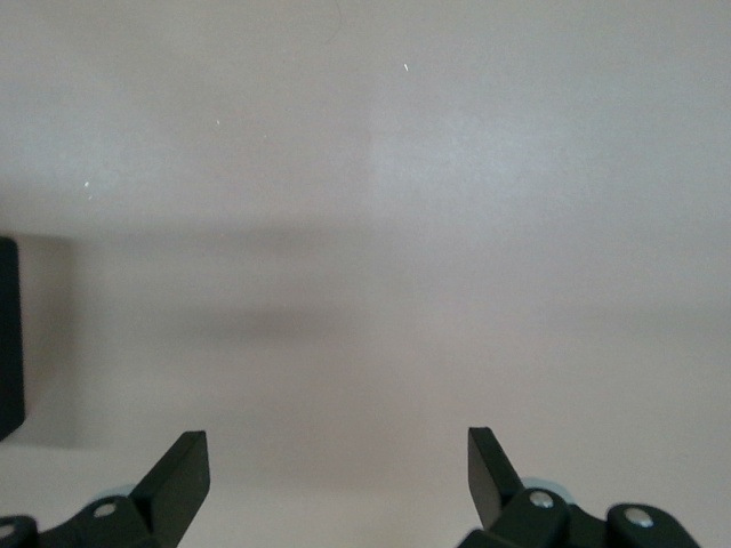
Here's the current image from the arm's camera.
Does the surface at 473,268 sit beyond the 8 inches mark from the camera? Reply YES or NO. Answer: YES
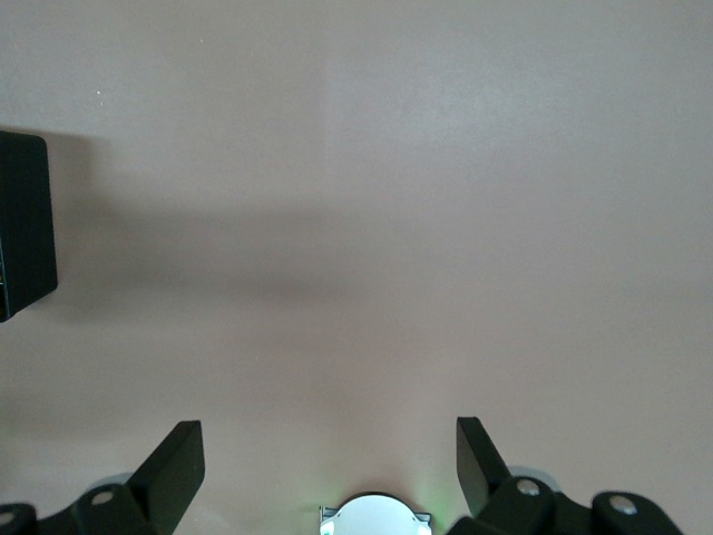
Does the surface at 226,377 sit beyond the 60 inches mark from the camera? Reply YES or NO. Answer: NO
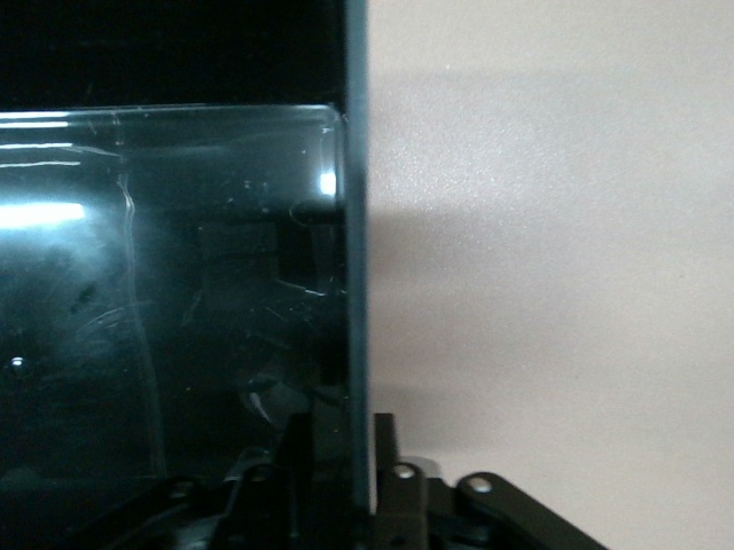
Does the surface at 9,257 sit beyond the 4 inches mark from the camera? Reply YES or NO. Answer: YES
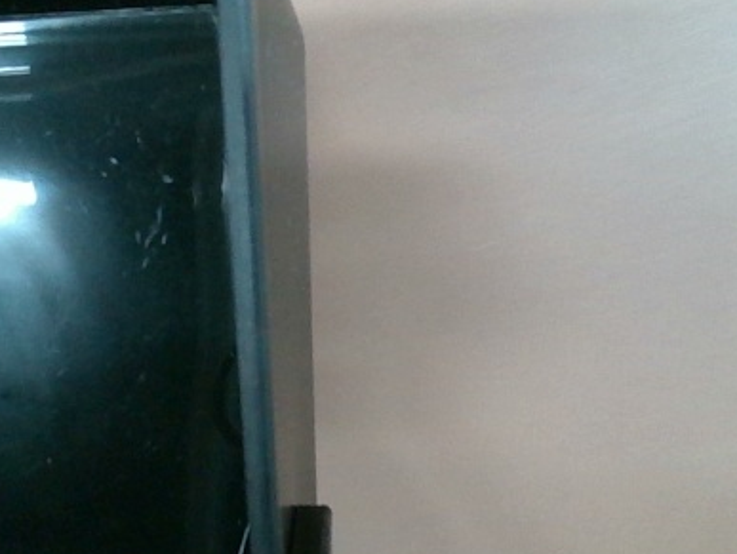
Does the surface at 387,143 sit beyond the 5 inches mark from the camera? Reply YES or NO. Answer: YES
